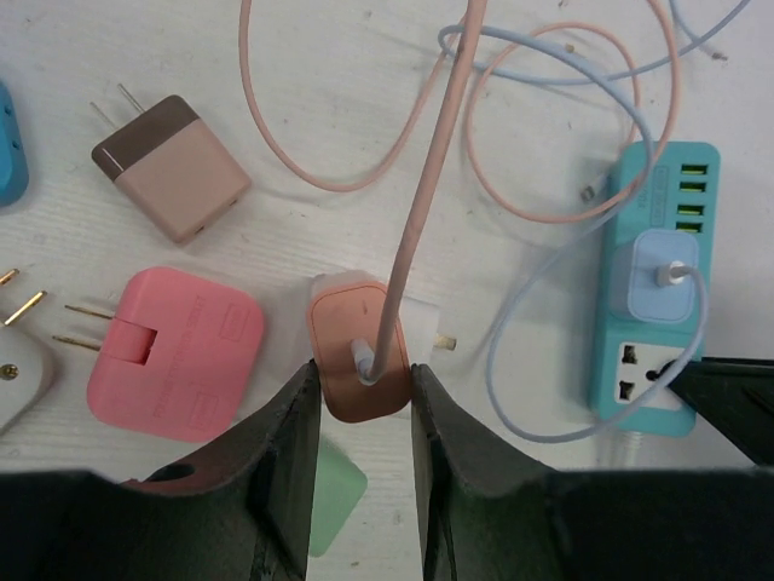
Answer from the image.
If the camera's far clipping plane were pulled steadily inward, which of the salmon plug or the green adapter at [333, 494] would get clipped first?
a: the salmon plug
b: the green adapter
b
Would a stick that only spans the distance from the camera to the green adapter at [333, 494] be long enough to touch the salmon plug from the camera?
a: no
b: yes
b
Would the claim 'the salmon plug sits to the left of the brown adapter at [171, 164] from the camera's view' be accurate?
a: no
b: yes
a
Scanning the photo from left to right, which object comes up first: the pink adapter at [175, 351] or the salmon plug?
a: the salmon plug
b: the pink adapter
b
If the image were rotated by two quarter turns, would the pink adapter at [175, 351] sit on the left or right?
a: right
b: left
a
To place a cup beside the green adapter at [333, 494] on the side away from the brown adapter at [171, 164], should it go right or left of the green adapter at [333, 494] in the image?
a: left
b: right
b
